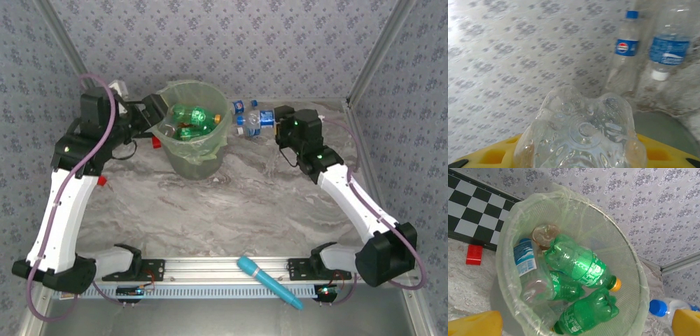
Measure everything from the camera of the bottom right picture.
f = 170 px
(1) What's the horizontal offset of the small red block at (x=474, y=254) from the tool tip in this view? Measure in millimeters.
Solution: left by 282
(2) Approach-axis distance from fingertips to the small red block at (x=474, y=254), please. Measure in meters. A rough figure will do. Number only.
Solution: 0.32
